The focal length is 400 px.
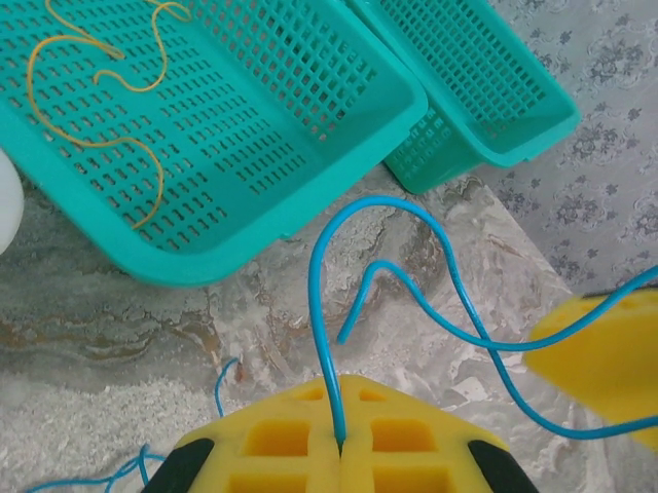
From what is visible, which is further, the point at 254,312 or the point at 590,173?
the point at 590,173

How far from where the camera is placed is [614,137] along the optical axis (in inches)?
18.10

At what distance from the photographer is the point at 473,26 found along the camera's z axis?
50.2 centimetres

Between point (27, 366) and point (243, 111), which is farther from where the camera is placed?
point (243, 111)

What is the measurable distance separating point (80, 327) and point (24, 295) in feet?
0.109

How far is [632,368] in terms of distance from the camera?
0.445ft

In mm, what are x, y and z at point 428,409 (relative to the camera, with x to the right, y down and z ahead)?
(17, 29, 73)

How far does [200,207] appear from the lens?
28.8 centimetres

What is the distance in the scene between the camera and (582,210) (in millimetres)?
509

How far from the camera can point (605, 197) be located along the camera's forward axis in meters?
0.487

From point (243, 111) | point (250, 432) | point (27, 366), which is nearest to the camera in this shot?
point (250, 432)

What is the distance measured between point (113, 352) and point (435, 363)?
233mm

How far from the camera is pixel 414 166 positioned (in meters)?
0.384

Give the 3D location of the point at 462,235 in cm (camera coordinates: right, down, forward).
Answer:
(13.5, -1.2, 42.4)

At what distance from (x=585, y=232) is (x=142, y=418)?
0.534 m

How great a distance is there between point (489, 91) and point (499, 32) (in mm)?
68

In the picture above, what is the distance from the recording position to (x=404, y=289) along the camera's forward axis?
0.349 meters

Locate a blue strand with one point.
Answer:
[314, 278]
